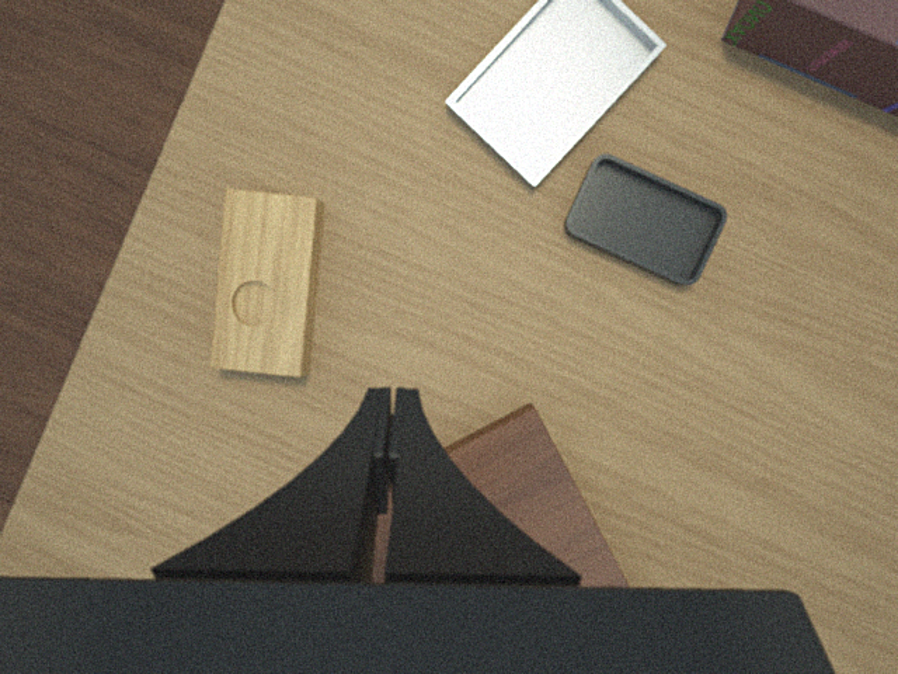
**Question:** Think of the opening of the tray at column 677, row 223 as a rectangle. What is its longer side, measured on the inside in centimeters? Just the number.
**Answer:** 6.6

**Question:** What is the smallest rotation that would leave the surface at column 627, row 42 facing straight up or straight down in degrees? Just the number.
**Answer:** 1

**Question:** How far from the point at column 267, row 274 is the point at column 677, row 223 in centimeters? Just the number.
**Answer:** 20.2

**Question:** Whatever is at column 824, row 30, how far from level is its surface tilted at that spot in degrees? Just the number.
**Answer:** 90

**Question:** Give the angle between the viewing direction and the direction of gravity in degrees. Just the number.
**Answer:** 2

